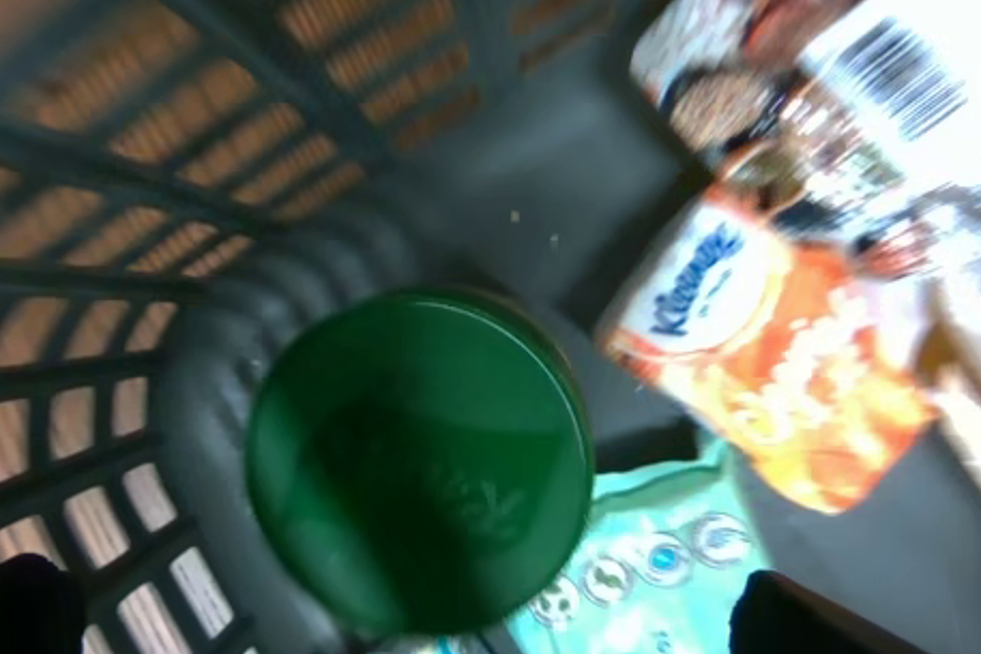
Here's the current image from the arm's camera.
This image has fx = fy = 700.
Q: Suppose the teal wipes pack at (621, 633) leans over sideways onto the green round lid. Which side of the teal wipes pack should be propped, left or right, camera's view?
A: left
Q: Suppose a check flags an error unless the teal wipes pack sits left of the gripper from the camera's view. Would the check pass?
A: no
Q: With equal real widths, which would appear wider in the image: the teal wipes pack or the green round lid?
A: the green round lid
